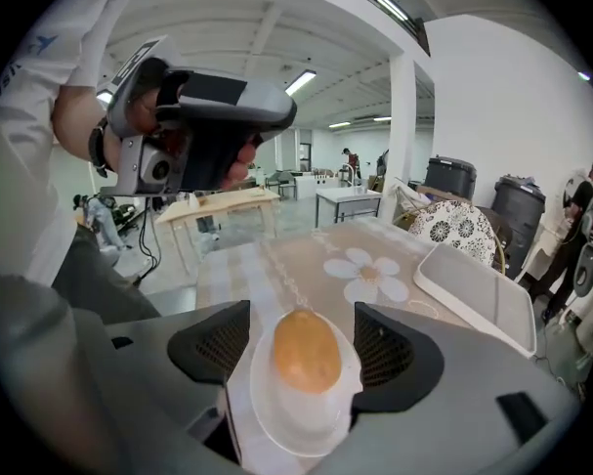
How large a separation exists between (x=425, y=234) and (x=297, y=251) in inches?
24.97

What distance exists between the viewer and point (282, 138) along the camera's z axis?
447.4cm

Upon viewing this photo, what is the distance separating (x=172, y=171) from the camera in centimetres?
11.3

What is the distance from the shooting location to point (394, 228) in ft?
1.552

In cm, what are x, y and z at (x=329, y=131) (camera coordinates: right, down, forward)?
(123.3, -388.0, 461.9)

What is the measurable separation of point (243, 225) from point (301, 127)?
419.0 centimetres

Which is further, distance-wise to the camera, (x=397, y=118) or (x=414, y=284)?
(x=397, y=118)

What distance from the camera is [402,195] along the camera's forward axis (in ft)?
3.527

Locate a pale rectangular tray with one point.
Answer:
(477, 291)

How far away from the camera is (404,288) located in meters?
0.246

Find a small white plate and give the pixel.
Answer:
(299, 435)

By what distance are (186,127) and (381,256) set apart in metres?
0.426

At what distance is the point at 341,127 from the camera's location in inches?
179.67

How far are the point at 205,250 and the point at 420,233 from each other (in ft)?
7.818

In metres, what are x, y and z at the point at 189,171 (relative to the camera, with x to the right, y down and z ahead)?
(-0.108, -0.065, 0.120)

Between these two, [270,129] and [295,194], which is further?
[295,194]

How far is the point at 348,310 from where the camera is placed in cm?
22.1

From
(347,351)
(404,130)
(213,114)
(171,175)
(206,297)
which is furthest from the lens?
(404,130)

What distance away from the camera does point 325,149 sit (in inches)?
191.23
